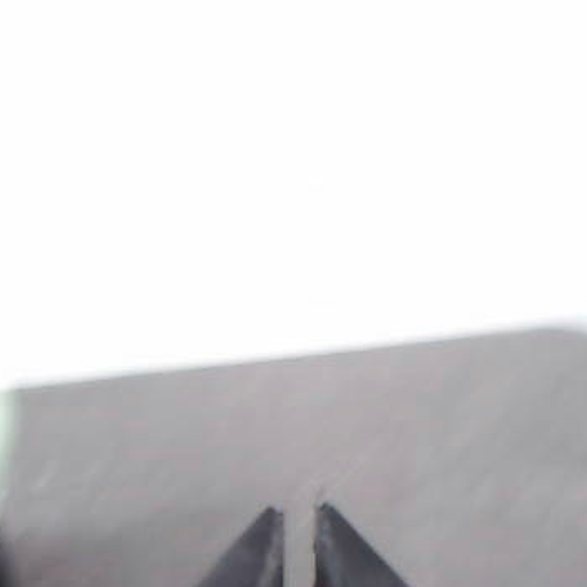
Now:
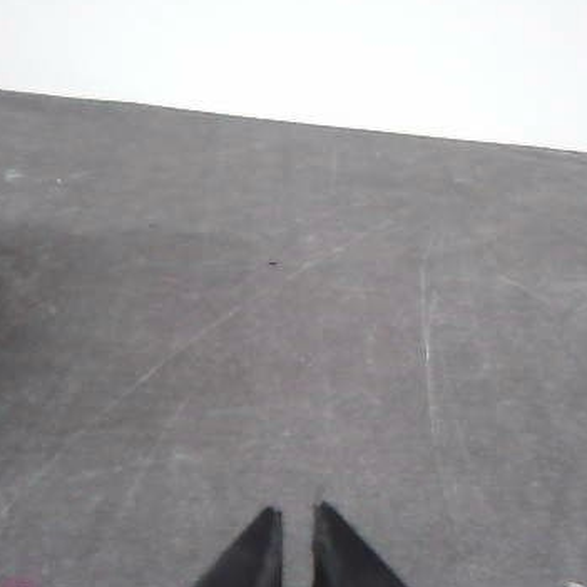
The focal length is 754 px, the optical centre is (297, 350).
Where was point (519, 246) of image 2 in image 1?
[489, 454]
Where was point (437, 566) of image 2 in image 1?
out of view
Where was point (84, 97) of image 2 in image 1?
[93, 377]
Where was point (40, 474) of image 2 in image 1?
out of view
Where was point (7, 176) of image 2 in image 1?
[35, 487]
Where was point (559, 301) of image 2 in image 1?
[530, 511]
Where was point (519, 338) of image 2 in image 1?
[498, 562]
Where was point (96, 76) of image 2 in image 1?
[101, 358]
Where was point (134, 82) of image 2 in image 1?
[134, 356]
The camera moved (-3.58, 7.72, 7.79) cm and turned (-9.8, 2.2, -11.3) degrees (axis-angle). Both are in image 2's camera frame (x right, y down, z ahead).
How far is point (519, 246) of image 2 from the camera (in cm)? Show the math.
Same point in image 1: (489, 454)
Lens distortion: small
Without the rotation = (489, 454) rotated by (9.8, -2.2, 11.3) degrees = (445, 357)
Disparity in y = 357 - 246 = 111 px
Pixels from centre = 357 - 350 = 7 px
Depth = (focal length * move down - pixels from centre * move ahead) / disparity = (754 * 7.72 - 7 * 7.79) / 111 = (5820.88 - 54.53) / 111 = 5766.35 / 111 = 51.9 cm
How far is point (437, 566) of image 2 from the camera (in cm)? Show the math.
Same point in image 1: out of view, so can't triangulate
Depth by eye ≈ 27.1 cm
